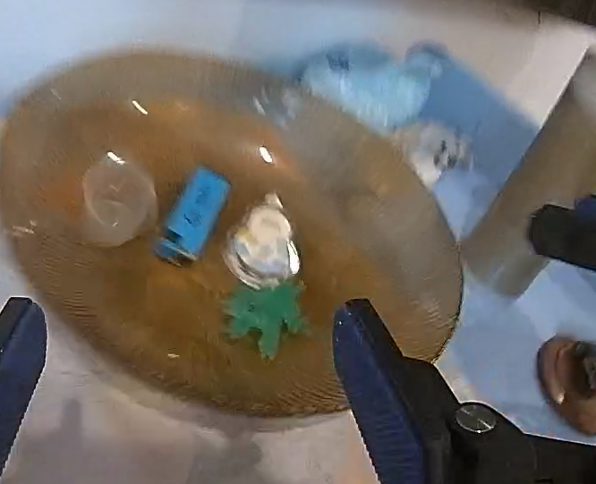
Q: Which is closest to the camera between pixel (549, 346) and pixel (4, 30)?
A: That would be pixel (4, 30).
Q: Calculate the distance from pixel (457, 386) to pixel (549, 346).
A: Looks like 11.4 centimeters.
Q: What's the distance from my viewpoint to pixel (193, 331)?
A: I'd say 29.2 centimeters.
